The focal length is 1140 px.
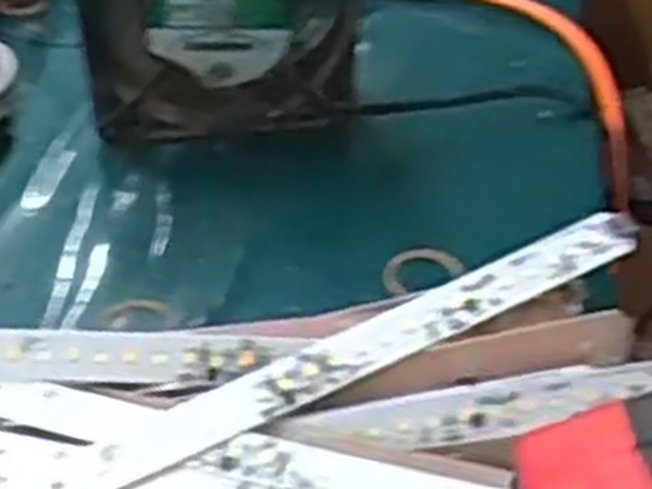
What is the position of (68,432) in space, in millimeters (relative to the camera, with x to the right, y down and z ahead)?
(-86, 63, 373)

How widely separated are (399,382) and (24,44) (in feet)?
1.015

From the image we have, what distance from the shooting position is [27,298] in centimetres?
46.3

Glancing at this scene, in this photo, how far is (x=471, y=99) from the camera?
537mm

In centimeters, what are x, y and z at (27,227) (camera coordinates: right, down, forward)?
(-13.2, -0.8, 49.0)

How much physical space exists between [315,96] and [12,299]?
16.5cm

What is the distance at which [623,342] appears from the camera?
0.424 meters

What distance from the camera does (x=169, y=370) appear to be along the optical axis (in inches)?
15.39

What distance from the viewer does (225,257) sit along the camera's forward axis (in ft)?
1.562

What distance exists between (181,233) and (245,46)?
8.6 centimetres

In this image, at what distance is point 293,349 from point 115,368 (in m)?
0.062

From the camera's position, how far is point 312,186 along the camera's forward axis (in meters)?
0.513

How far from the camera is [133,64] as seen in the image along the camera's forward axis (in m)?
0.520

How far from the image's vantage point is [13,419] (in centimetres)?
37.2

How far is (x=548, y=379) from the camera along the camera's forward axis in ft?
1.315

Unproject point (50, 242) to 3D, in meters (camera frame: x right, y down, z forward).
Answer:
(-0.119, -0.001, 0.484)
